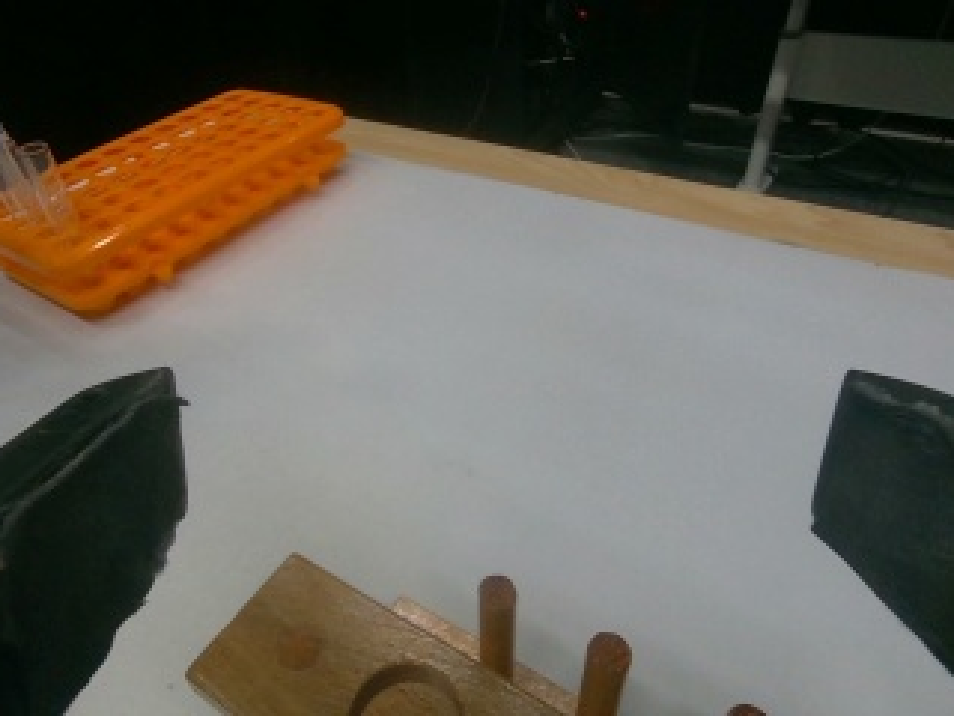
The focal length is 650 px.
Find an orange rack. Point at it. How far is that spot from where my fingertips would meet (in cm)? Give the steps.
Where the fingertips would meet: at (482, 395), depth ~ 11.2 cm
Orange rack: at (198, 171), depth ~ 42.0 cm
Forward = object depth - fingertip depth = 42.0 - 11.2 = 30.8 cm
Right of the fingertips ~ -16.0 cm
Down from the fingertips ~ -12.7 cm
Total distance = sqrt(forward**2 + right**2 + down**2) = sqrt(30.8**2 + (-16.0)**2 + (-12.7)**2) = 37.0 cm
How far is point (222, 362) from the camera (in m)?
0.345
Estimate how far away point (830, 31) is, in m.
1.401
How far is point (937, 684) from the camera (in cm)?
20.0
